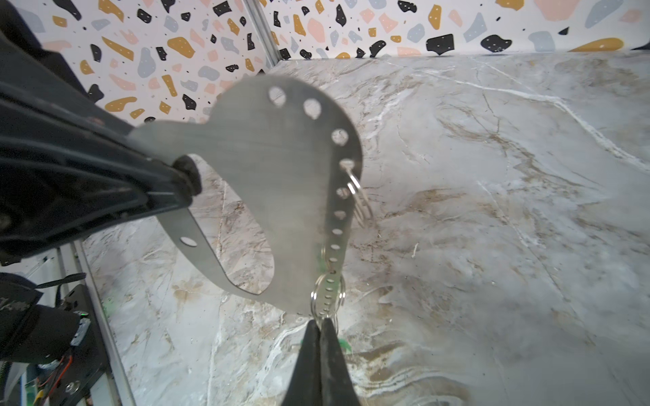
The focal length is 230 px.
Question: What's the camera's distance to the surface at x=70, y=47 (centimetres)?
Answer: 46.6

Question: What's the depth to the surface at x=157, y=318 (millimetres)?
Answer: 321

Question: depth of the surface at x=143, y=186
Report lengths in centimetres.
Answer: 7.5

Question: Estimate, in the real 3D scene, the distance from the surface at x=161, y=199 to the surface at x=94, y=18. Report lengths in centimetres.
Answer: 68.4

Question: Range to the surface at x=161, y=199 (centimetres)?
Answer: 7.8

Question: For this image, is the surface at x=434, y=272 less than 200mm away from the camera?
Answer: No.

